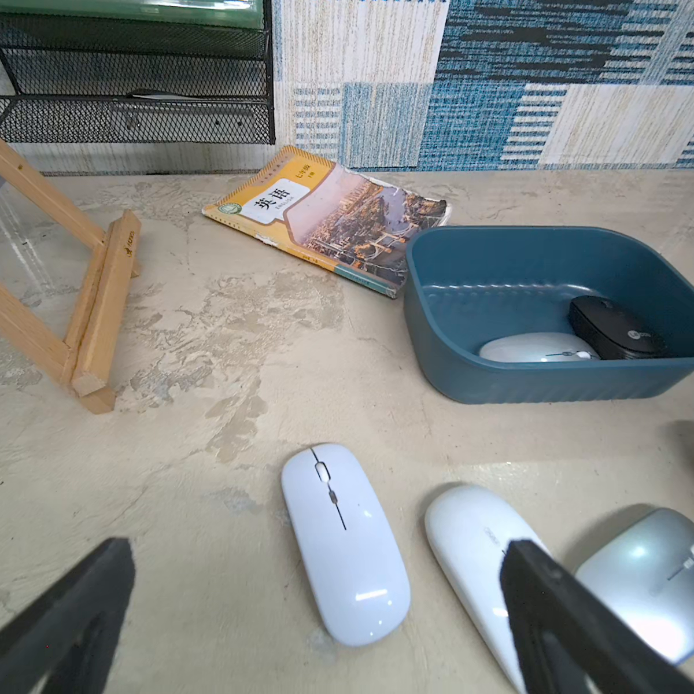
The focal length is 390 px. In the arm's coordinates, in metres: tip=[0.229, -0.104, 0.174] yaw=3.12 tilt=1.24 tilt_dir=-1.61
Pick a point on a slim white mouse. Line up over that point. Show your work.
Slim white mouse: pixel (343, 540)
Spot straight below the gripper: (305, 655)
Error right in the image ≈ 0.019 m
Error up in the image ≈ 0.046 m
Image right, in the arm's axes = (cos(yaw), sin(yaw)) = (cos(3.12), sin(3.12)) = (-1.000, 0.022)
Image up, in the arm's axes = (-sin(yaw), cos(yaw)) = (-0.022, -1.000)
Move = error right × image right + error up × image up = 0.019 × (-1.000, 0.022) + 0.046 × (-0.022, -1.000) = (-0.020, -0.046) m
New position = tip + move = (0.229, -0.104) + (-0.020, -0.046) = (0.209, -0.150) m
Length of the move = √((-0.020)² + (-0.046)²) = 0.050 m
Lined up before the move (within 0.02 m)? 0.050 ≥ 0.02, so no
